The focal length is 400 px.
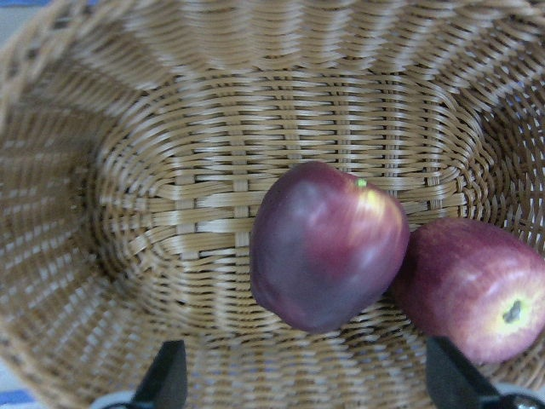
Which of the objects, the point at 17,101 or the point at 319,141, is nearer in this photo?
the point at 17,101

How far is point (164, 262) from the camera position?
0.241 metres

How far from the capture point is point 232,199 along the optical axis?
0.239 metres

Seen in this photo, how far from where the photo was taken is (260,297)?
0.667ft

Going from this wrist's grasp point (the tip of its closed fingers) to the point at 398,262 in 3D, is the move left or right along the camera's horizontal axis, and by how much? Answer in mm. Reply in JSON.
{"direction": "right", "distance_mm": 48}

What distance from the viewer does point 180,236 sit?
0.785ft

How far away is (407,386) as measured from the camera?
0.245 m

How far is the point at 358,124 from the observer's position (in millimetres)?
247

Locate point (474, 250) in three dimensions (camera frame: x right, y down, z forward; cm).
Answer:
(10.8, 2.5, 21.3)

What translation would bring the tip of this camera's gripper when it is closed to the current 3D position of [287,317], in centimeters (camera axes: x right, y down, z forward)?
(-0.5, -0.1, 3.8)

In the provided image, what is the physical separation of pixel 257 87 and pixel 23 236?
0.483ft

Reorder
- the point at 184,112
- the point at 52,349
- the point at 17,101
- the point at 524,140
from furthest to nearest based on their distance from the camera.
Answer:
the point at 524,140 → the point at 184,112 → the point at 52,349 → the point at 17,101

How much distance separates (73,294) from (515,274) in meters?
0.237

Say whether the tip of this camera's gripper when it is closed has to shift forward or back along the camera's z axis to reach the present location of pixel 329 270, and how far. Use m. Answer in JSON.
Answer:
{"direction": "forward", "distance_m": 0.020}

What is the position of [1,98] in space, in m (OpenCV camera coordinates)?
(-0.110, -0.043, 0.159)

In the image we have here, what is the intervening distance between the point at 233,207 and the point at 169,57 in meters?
0.091

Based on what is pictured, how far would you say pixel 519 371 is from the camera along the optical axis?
23.7 cm

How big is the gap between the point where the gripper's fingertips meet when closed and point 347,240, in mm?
49

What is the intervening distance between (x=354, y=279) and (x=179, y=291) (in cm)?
11.7

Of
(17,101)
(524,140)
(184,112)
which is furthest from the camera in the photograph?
(524,140)

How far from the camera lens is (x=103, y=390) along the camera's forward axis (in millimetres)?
204

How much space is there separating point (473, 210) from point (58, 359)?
263mm

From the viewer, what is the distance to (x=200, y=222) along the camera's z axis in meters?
0.241

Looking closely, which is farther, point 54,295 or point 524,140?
point 524,140

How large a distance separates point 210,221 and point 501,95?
19.3 cm

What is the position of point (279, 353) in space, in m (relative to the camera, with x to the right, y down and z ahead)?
(0.004, 0.096, 0.255)

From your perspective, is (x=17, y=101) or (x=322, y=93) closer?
(x=17, y=101)
